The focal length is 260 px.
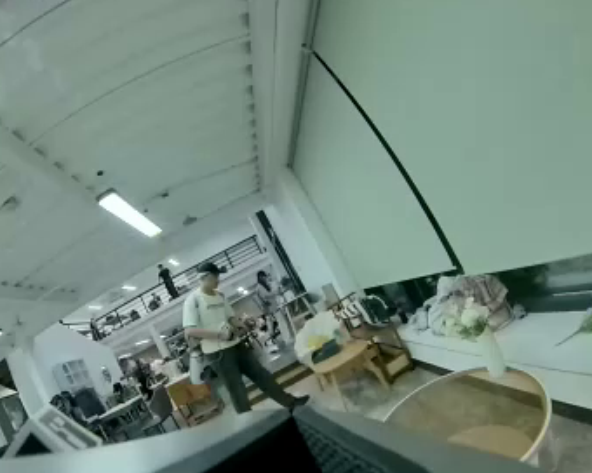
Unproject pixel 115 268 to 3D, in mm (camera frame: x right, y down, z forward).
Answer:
(-3097, 470, 3976)

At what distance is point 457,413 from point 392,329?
4.220 ft

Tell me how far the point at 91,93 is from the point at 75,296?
3907 mm

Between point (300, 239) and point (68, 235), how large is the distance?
3109mm

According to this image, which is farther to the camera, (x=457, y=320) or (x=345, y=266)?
(x=345, y=266)

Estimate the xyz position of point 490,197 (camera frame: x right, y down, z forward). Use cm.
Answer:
(90.0, -20.9, 108.1)

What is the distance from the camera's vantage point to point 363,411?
1798 millimetres

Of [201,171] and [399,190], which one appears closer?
[399,190]

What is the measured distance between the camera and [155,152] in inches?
96.80

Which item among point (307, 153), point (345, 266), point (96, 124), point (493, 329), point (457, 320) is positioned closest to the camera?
point (457, 320)

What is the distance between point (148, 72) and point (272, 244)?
12.337 feet

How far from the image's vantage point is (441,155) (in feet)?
4.15

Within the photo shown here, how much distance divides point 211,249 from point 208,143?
273.1 centimetres

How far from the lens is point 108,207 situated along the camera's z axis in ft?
7.09

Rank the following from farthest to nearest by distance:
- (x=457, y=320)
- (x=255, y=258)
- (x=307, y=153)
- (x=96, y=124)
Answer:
(x=255, y=258)
(x=307, y=153)
(x=96, y=124)
(x=457, y=320)

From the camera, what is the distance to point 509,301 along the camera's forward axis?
3.886ft

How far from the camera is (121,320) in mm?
4490

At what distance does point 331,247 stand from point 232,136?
5.822ft

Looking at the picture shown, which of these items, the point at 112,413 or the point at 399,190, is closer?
the point at 399,190

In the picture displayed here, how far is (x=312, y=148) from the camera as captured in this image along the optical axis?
269.8cm

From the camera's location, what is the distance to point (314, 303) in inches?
178.36

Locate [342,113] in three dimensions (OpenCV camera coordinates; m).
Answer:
(0.342, -0.924, 1.915)

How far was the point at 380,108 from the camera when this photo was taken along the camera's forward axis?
153.0 centimetres
